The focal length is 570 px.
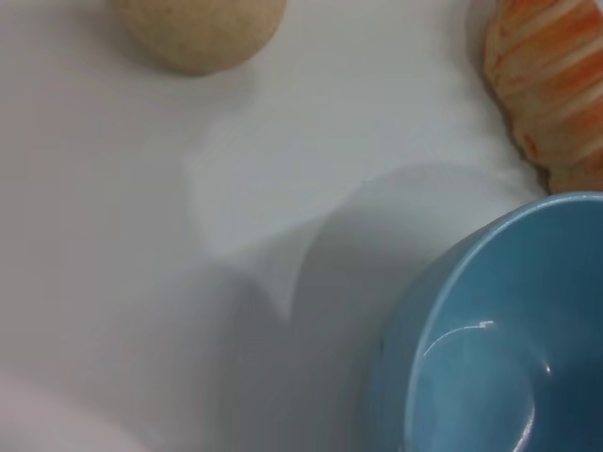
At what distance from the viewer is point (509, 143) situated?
26.6cm

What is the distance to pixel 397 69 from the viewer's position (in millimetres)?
251

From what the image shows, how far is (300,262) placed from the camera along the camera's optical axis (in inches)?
8.80

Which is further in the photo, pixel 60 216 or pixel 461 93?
pixel 461 93

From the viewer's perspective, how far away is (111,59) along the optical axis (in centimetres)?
21.0

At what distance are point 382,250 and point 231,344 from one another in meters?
0.073

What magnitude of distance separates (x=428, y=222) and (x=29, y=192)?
0.155 meters

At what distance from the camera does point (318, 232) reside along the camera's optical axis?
0.748 ft

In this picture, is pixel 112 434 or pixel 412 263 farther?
pixel 412 263

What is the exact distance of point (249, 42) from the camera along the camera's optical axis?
0.643 ft

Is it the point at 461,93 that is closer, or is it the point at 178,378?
the point at 178,378

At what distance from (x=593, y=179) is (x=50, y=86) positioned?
217mm

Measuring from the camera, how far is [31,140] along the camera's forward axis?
197mm

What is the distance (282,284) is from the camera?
22.0 cm

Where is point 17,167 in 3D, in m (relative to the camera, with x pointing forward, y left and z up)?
(0.194, 0.093, 0.021)

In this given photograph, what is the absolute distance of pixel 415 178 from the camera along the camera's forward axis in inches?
9.71

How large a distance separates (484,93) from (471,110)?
0.012 m

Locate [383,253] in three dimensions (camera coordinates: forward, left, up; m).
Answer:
(0.236, -0.037, -0.010)

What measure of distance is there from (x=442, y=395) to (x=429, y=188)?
85 millimetres

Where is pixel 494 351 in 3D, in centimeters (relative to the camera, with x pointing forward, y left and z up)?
(22.8, -7.8, -4.9)

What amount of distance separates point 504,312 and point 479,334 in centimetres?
1.3
